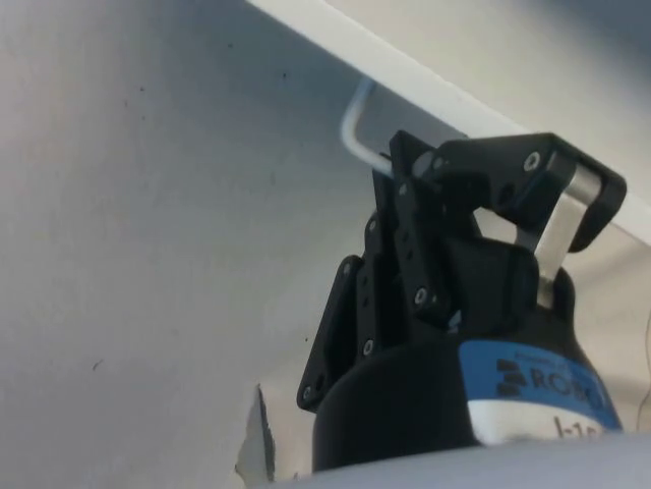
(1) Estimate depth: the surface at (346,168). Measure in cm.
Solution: That's 53.7 cm.
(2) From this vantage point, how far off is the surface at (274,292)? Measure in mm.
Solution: I'd say 577 mm.
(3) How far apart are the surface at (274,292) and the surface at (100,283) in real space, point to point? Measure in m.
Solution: Just about 0.155 m.
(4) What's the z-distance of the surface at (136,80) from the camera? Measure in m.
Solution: The depth is 0.491 m.
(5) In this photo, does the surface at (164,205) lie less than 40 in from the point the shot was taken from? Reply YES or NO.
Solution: YES
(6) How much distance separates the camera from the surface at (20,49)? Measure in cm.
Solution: Roughly 47.3 cm from the viewpoint.
